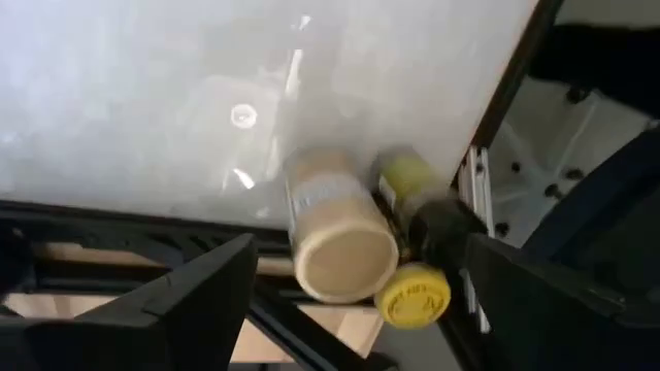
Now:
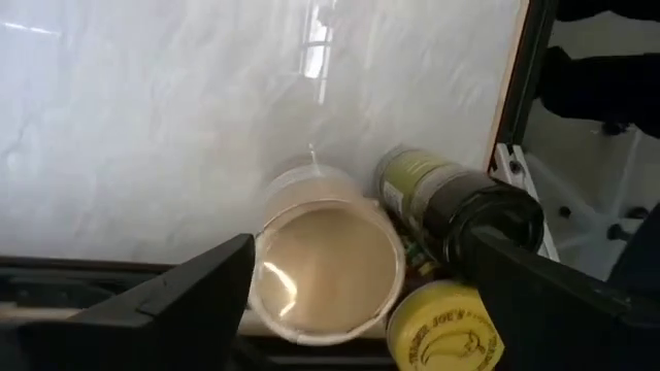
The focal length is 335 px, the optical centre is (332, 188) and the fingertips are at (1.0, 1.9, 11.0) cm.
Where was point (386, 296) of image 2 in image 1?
[380, 276]
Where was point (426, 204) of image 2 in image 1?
[415, 211]
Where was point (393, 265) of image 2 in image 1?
[389, 260]
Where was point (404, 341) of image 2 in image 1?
[386, 301]
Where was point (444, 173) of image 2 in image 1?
[428, 194]
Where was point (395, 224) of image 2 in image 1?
[386, 211]
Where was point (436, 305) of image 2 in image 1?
[410, 280]
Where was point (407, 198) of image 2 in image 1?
[400, 200]
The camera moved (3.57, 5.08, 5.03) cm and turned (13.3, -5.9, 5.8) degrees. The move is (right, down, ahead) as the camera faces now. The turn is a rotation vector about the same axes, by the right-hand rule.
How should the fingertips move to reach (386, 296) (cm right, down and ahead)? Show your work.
In image 1: (380, 276)
Lens distortion: small
Without the rotation = (380, 276) rotated by (-13.3, 5.9, -5.8) degrees = (436, 361)
Disparity in y = 361 - 296 = 65 px
Pixels from centre = 361 - 188 = 173 px
Depth = (focal length × move down - pixels from centre × move ahead) / disparity = (335 × 5.08 - 173 × 5.03) / 65 = (1701.8 - 870.19) / 65 = 831.61 / 65 = 12.8 cm
Right of the camera = (x - centre x) × depth / focal length = (386 - 332) × 12.8 / 335 = 2.1 cm
Down from the camera = (y - centre y) × depth / focal length = (296 - 188) × 12.8 / 335 = 4.1 cm
From the fingertips = (right, down, depth) - fingertips = (2.1, 4.1, 12.8) - (1.0, 1.9, 11.0) = (1.1, 2.2, 1.8) cm
Is that point where the fingertips would close? no
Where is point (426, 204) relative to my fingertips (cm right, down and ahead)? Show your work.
In image 1: (415, 211)
Lens distortion: small
Without the rotation = (415, 211) rotated by (-13.3, 5.9, -5.8) degrees = (463, 283)
Disparity in y = 283 - 204 = 79 px
Pixels from centre = 283 - 188 = 95 px
Depth = (focal length × move down - pixels from centre × move ahead) / disparity = (335 × 5.08 - 95 × 5.03) / 79 = (1701.8 - 477.85) / 79 = 1223.95 / 79 = 15.5 cm
Right of the camera = (x - centre x) × depth / focal length = (426 - 332) × 15.5 / 335 = 4.3 cm
Down from the camera = (y - centre y) × depth / focal length = (204 - 188) × 15.5 / 335 = 0.7 cm
From the fingertips = (right, down, depth) - fingertips = (4.3, 0.7, 15.5) - (1.0, 1.9, 11.0) = (3.3, -1.2, 4.5) cm
Is that point where the fingertips would close? no
